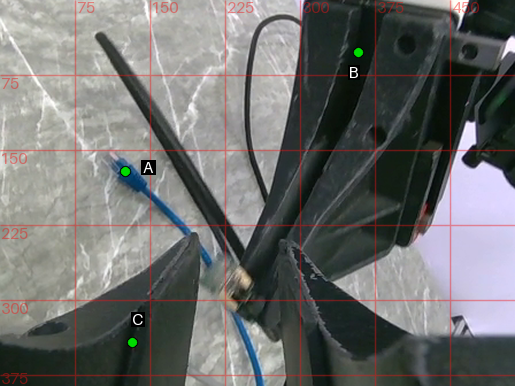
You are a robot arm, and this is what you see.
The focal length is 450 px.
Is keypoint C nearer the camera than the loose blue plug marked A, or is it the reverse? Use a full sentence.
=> Weighing keypoint C against the loose blue plug marked A for camera distance, the nearer is keypoint C.
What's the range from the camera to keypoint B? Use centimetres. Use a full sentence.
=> From the look of it, keypoint B is 17.1 centimeters from the camera.
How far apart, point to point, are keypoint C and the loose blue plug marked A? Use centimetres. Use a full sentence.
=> As the crow flies, keypoint C to the loose blue plug marked A is 30.7 centimeters.
